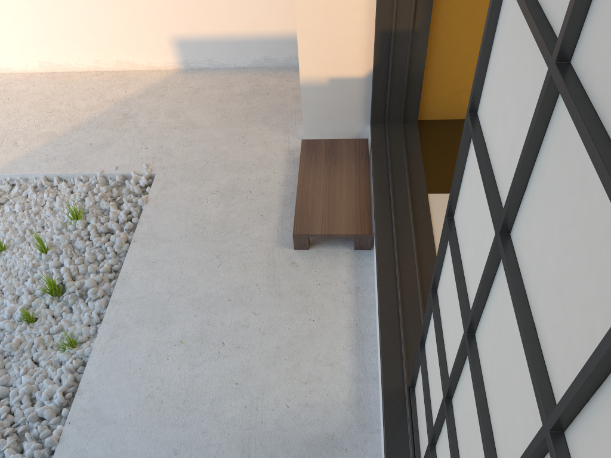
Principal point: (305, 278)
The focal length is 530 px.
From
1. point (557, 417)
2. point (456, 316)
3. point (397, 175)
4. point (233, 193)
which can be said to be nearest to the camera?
point (557, 417)

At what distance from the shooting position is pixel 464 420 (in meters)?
1.04

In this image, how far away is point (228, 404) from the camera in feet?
6.35

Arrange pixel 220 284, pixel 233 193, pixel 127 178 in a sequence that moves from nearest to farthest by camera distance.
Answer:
pixel 220 284
pixel 233 193
pixel 127 178

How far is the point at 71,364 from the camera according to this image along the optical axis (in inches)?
82.2

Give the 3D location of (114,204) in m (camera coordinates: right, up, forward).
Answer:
(-0.97, 0.38, 2.68)

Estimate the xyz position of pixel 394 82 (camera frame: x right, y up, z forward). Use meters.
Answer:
(0.43, 0.96, 2.58)

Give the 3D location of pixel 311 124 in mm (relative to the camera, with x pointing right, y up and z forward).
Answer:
(34, 831, 2846)

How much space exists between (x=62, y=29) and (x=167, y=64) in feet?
2.20

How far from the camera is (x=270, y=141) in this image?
296cm

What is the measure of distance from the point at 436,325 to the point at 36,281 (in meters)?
1.89

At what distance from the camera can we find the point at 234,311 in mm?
2206

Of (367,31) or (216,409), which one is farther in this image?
(367,31)

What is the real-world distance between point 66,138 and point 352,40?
175 cm

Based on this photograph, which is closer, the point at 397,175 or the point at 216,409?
the point at 216,409

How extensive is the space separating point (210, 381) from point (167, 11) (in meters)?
2.42

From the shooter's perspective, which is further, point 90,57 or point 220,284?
point 90,57

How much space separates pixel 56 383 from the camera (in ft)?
6.75

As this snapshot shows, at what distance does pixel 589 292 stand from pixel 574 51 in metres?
0.25

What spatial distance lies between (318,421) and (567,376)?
1.39 meters

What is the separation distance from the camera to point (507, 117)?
2.55 ft

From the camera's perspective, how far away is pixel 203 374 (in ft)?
6.63

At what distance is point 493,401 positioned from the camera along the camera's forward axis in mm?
841
